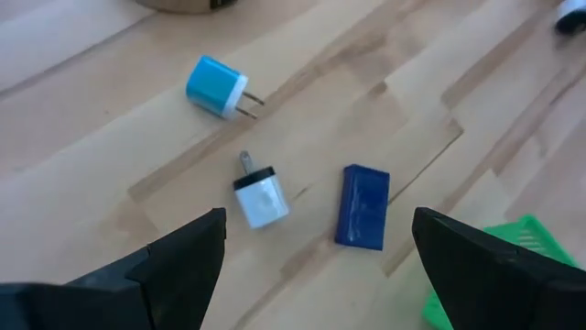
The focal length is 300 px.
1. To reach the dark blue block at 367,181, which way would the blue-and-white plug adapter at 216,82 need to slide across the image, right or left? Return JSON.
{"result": "right"}
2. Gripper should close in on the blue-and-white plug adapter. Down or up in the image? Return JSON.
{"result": "up"}
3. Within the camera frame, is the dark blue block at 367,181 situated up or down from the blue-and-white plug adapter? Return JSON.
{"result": "down"}
